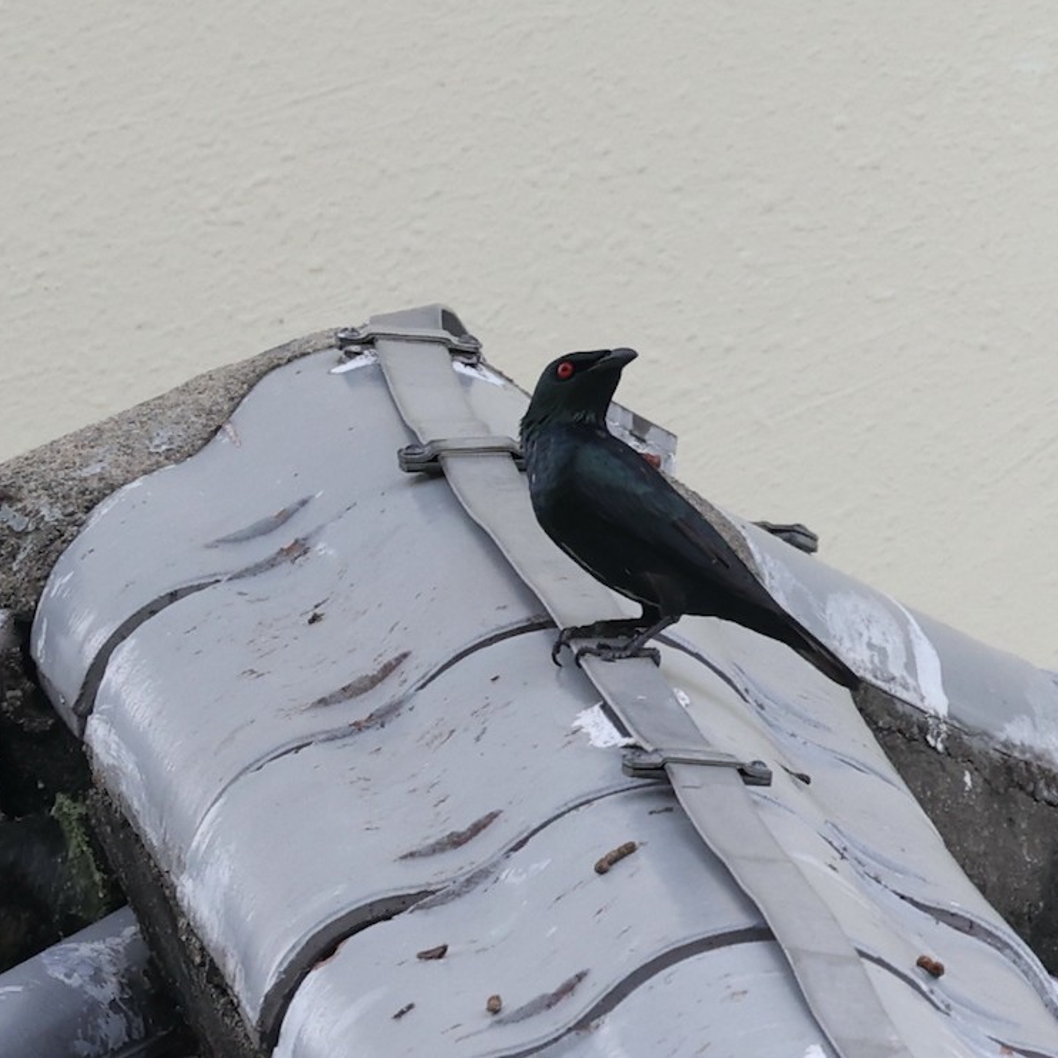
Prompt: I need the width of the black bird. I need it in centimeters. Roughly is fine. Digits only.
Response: 8

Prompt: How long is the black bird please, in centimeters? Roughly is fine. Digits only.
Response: 19

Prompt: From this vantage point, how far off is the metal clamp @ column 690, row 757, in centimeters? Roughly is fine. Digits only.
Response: 120

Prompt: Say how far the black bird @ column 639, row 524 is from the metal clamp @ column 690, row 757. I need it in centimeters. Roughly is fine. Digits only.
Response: 16

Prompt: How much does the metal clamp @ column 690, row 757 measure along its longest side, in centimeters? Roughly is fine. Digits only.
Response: 6

